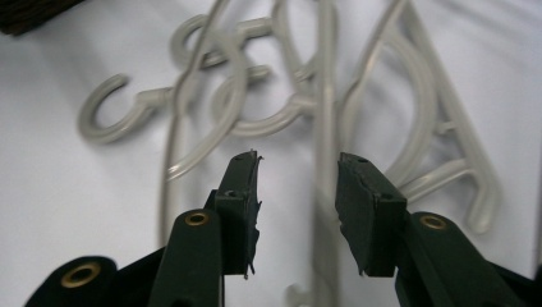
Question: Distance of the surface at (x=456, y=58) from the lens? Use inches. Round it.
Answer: 8 in

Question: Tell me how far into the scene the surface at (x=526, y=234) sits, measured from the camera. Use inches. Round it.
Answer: 6 in

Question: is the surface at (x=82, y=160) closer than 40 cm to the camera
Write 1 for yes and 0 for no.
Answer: 1

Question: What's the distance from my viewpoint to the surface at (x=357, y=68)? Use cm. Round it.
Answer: 20 cm

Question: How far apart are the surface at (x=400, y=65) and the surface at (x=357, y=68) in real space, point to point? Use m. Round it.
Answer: 0.03 m

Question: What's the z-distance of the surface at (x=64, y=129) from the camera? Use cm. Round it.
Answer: 21 cm

